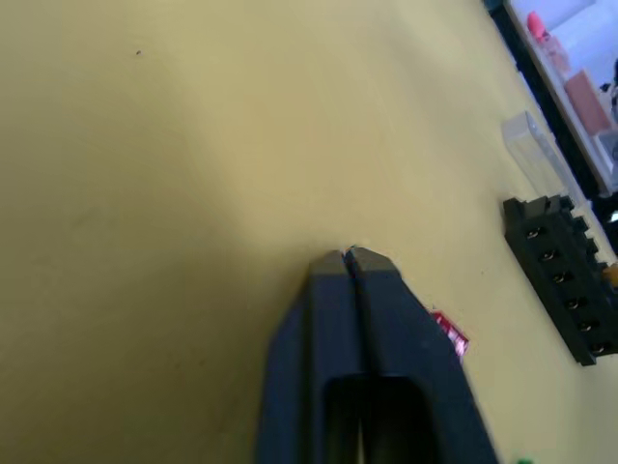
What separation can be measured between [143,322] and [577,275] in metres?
0.211

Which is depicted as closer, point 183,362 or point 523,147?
point 183,362

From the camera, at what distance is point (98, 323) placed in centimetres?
6.6

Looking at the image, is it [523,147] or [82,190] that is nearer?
[82,190]

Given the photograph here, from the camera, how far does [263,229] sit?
0.312ft

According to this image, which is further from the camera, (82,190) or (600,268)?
(600,268)

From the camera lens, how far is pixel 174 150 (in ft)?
0.291

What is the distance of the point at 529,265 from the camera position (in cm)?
20.4

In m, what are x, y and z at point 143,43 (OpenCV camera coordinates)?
(-0.042, -0.047, 0.096)

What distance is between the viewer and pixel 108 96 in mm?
84

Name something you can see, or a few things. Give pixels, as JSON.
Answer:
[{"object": "clear plastic cover", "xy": [535, 147]}]

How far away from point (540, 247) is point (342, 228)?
5.54 inches

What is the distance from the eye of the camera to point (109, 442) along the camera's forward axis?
0.061 metres

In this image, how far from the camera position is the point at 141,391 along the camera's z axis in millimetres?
66

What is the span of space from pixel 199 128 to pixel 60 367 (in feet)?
0.199

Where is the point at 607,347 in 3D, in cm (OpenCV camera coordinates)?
(16.2, 6.4, 20.3)

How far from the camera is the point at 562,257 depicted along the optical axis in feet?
0.642
